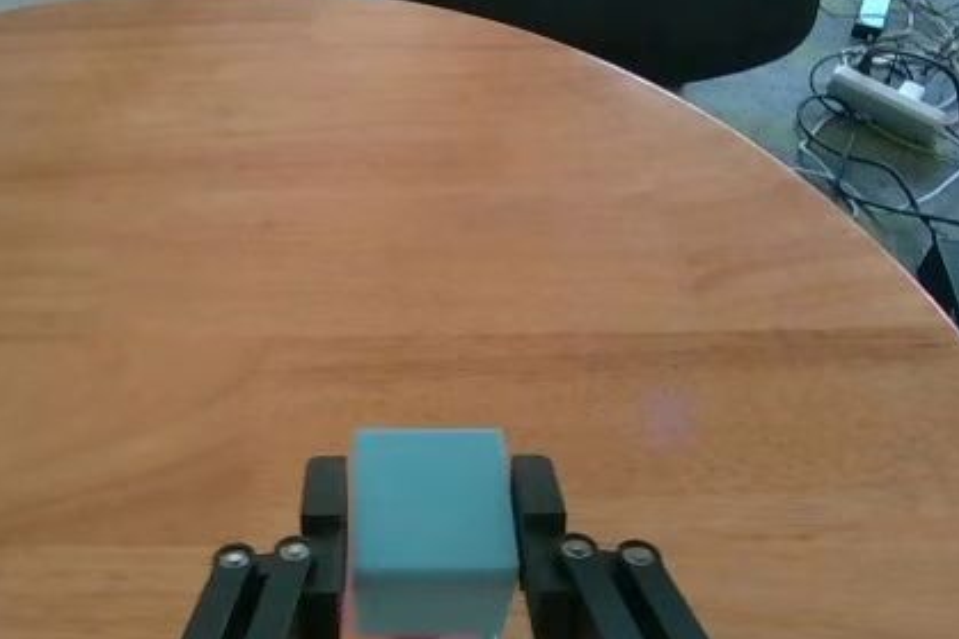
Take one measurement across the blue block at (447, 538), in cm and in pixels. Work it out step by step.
Actual size ≈ 2.9 cm
Edges: (349, 538), (516, 538)
Apparent size = 516 - 349 = 167 px
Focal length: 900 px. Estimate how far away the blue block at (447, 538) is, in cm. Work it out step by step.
Distance from the camera = focal length * actual size / apparent size = 900 * 2.9 / 167 = 15.6 cm
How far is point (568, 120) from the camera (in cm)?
38.6
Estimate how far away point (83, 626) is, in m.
0.244
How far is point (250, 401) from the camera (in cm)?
29.3
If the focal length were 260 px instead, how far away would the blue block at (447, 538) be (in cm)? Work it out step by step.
Distance from the camera = focal length * actual size / apparent size = 260 * 2.9 / 167 = 4.5 cm
